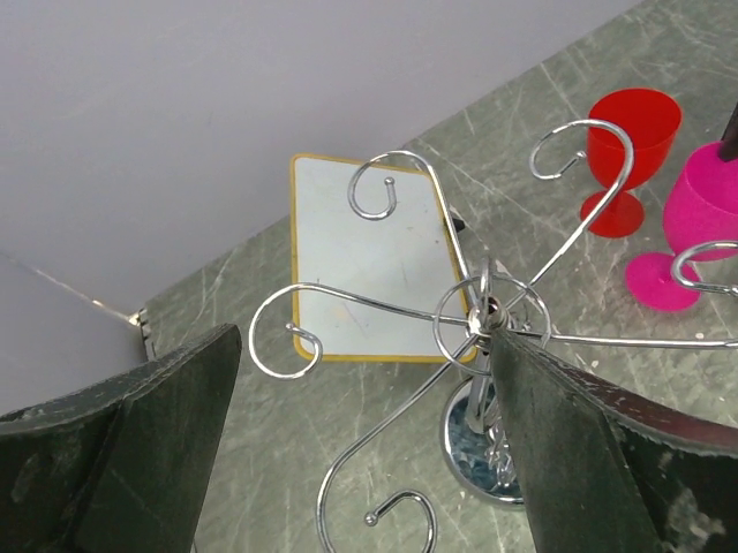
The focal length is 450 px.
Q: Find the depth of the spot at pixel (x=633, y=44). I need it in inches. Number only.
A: 27.9
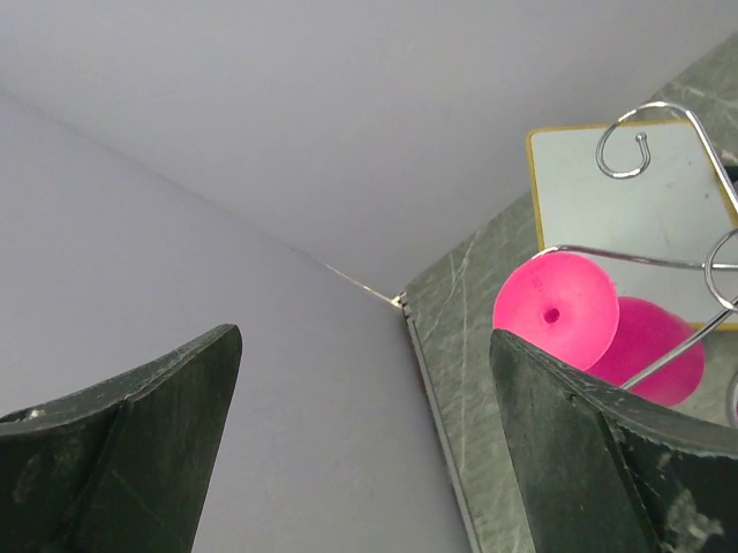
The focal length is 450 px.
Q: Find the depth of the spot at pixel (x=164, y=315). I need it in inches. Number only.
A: 18.8
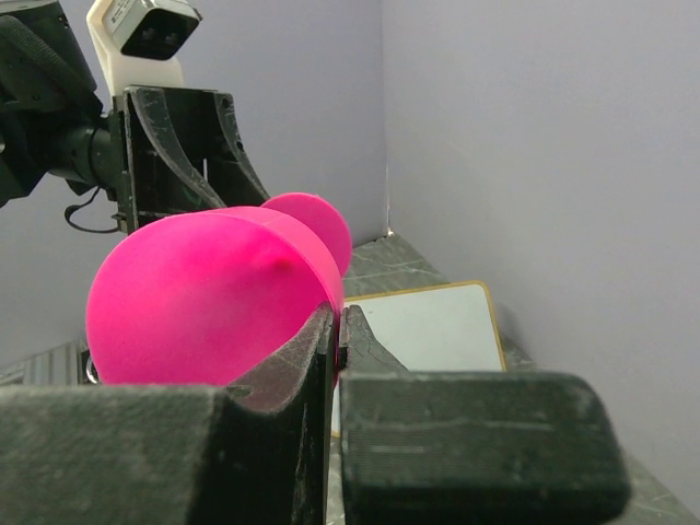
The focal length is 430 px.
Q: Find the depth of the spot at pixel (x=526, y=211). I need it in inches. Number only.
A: 25.8
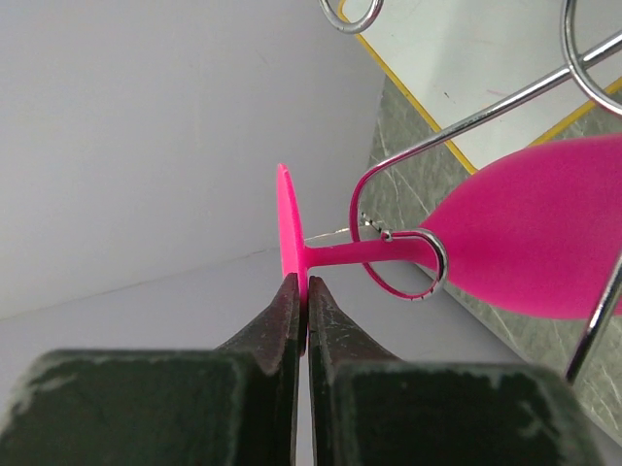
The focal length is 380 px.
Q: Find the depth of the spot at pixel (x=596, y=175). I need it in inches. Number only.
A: 5.2
